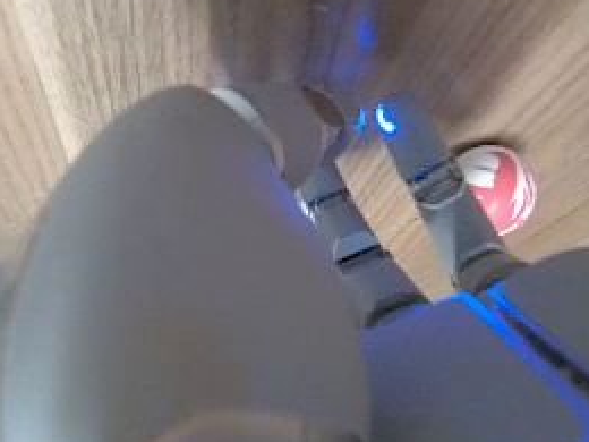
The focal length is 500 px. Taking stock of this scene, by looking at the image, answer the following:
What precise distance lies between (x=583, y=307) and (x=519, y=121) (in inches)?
5.05

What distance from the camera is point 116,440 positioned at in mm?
42

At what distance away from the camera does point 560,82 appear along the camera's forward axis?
6.68 inches

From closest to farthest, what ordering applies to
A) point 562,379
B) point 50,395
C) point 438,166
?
point 50,395, point 562,379, point 438,166

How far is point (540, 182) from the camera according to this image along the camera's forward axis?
0.228 metres

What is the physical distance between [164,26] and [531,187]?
0.144m

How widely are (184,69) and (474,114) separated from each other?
9.9cm

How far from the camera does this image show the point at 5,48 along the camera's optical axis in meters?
0.130

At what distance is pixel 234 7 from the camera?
0.128 m

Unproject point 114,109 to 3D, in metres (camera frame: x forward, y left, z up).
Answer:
(0.158, 0.059, 0.034)

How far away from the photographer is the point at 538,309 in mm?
72

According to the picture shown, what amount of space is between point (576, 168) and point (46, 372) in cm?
22.4

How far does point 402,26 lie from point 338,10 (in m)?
0.019

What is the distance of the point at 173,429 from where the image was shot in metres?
0.045

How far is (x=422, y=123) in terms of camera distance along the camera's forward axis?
0.147 m

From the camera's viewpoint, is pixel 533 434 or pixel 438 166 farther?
pixel 438 166

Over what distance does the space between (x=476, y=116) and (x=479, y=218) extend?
0.219 feet

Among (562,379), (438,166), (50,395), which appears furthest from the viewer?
(438,166)

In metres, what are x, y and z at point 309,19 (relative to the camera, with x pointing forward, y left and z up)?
(0.134, -0.003, 0.049)

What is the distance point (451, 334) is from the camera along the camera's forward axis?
72mm

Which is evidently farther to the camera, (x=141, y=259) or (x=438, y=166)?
(x=438, y=166)

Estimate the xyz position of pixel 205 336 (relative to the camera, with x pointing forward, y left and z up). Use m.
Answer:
(0.049, 0.009, -0.010)

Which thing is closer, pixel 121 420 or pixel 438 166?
pixel 121 420
